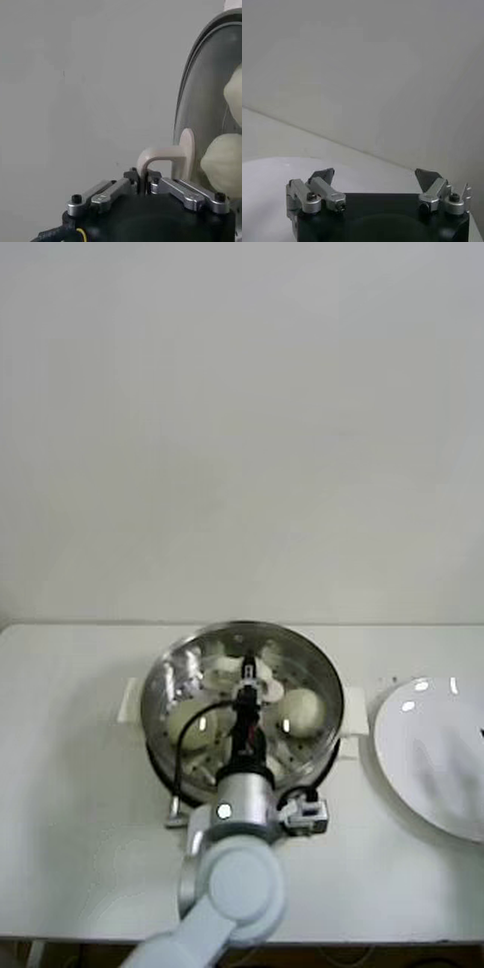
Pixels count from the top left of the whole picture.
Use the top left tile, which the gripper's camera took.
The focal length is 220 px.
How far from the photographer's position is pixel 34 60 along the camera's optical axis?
54.1 centimetres

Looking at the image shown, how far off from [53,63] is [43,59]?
0.088 ft

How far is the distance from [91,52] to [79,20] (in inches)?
3.21

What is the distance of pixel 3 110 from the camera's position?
55.5 centimetres

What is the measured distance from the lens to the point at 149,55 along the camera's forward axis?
52.3cm

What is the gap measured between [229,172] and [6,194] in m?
0.56

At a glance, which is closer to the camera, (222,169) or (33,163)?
(222,169)

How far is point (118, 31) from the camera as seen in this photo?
522 millimetres

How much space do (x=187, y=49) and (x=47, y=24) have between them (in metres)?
0.34

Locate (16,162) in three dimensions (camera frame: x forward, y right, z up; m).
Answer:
(0.564, -0.267, -0.107)

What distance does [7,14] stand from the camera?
0.54 metres

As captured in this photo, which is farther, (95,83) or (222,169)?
(95,83)

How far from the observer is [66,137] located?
55.1 centimetres

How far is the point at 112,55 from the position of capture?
1.732 feet

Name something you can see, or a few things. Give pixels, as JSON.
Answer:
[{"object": "cream-white handle", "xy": [166, 158]}]

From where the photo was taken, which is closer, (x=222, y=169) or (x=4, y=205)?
(x=222, y=169)

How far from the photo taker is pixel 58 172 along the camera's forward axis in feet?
1.84

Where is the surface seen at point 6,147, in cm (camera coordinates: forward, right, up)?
(56.2, -29.1, -6.6)
